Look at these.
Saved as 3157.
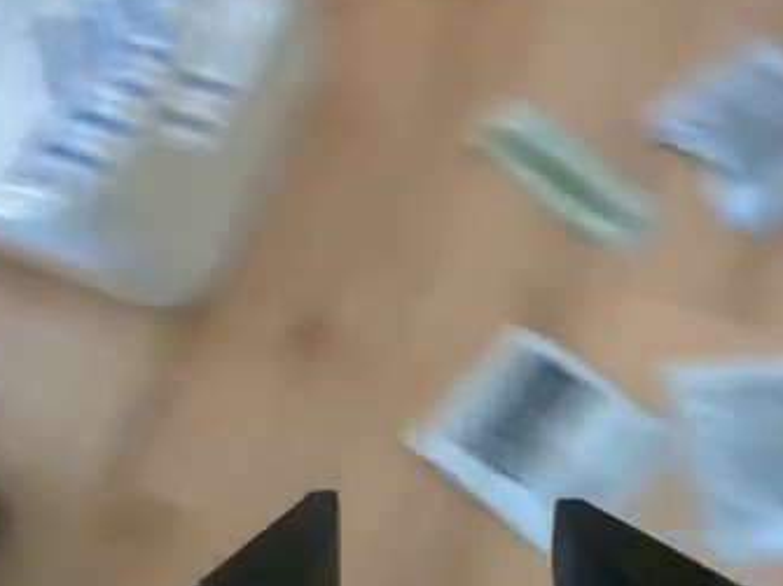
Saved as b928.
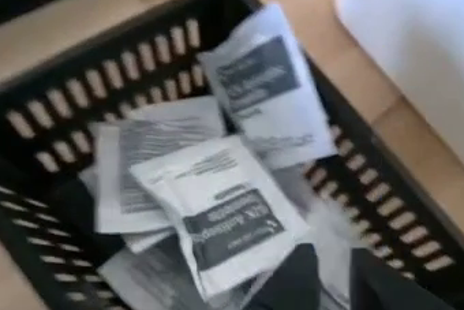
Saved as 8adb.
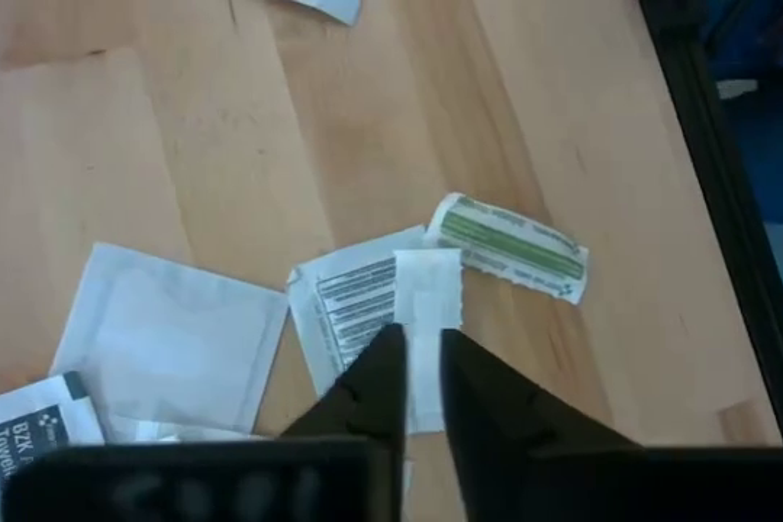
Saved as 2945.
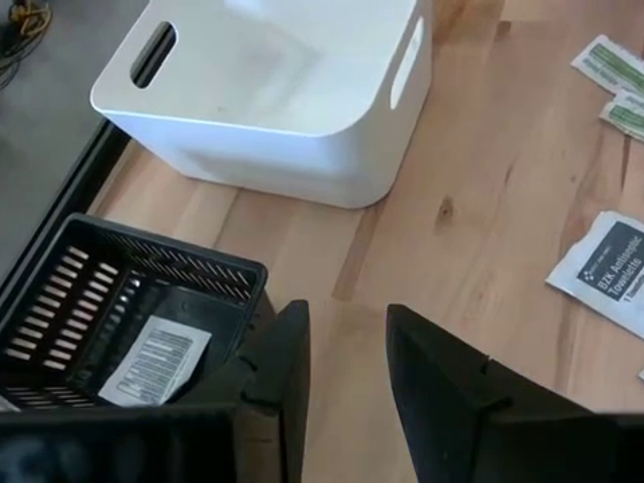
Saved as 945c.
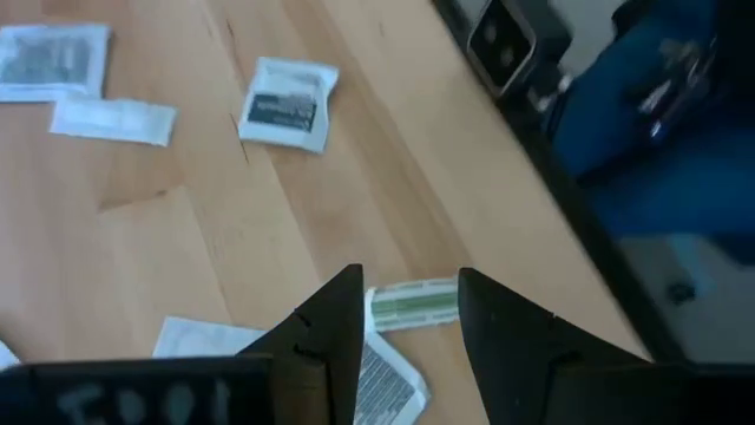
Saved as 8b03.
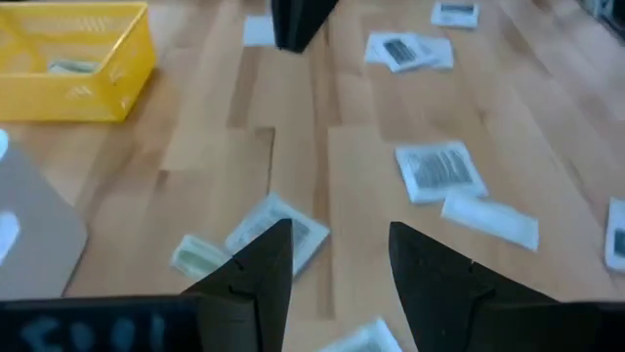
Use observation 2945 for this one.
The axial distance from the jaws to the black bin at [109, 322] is 159 mm.
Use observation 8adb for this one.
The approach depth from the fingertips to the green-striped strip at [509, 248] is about 62 mm.
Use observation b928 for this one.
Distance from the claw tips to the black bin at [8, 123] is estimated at 113 mm.
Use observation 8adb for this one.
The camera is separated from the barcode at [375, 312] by 159 mm.
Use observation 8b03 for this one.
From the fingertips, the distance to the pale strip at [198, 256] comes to 127 mm.
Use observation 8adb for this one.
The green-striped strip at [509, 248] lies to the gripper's right.
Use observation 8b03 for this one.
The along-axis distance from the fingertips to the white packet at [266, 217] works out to 97 mm.
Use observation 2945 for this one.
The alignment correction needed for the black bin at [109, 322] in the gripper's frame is 147 mm to the left and 93 mm down.
